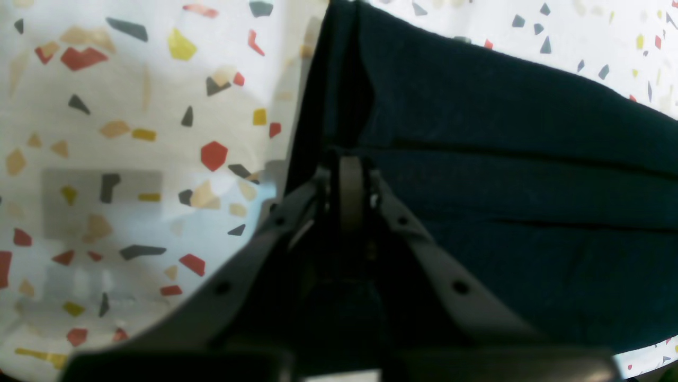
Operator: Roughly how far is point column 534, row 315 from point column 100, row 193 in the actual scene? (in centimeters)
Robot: 27.8 centimeters.
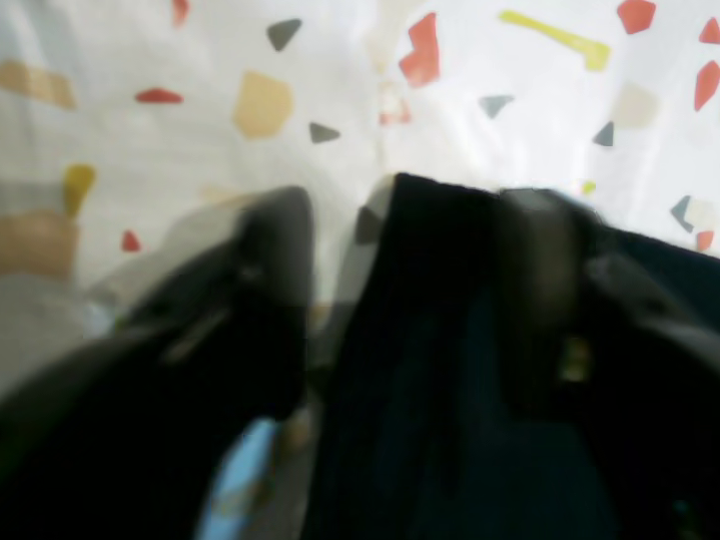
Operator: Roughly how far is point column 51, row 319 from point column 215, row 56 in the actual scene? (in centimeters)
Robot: 6.0 centimeters.
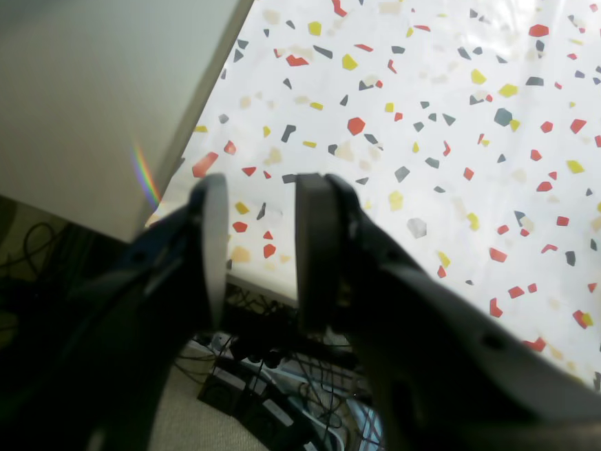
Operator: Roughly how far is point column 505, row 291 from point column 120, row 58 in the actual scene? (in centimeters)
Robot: 31.8 centimeters.
